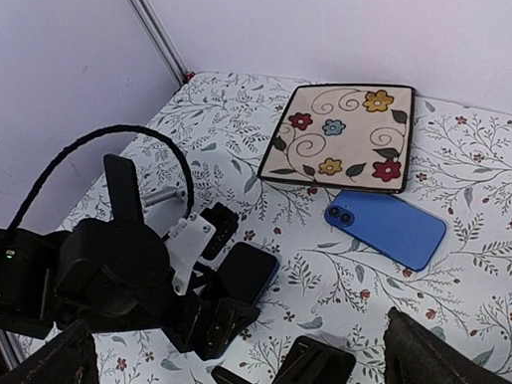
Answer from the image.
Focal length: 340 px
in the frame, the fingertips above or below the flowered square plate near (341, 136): Below.
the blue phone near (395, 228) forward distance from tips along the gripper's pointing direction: 0.236 meters.
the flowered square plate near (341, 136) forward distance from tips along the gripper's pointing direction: 0.397 meters.
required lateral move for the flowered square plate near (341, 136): Right.
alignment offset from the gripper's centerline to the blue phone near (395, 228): Right 0.186 meters / down 0.132 meters.
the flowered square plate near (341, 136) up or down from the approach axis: Down.
